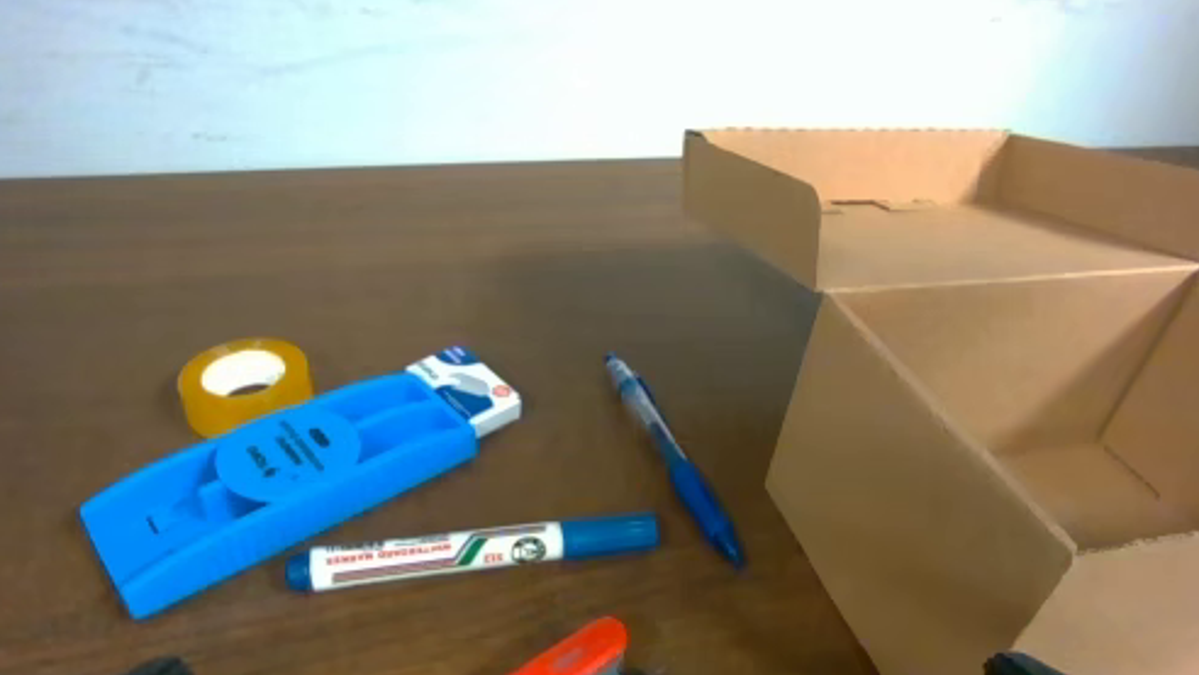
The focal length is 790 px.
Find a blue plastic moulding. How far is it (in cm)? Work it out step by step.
Pixel: (264, 486)
Edges: (103, 563), (493, 373)
Size in the image = sqrt((493 - 103)^2 + (563 - 373)^2) = 434 px
Physical size ≈ 17.4 cm
Depth = focal length * physical size / size in the image = 790 * 17.4 / 434 = 31.7 cm
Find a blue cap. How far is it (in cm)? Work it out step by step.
Pixel: (615, 534)
Edges: (564, 540), (656, 530)
Size in the image = sqrt((656 - 564)^2 + (540 - 530)^2) = 93 px
Physical size ≈ 3.7 cm
Depth = focal length * physical size / size in the image = 790 * 3.7 / 93 = 31.4 cm
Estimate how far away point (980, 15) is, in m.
0.665
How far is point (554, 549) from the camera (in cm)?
30.4
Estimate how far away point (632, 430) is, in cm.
38.1
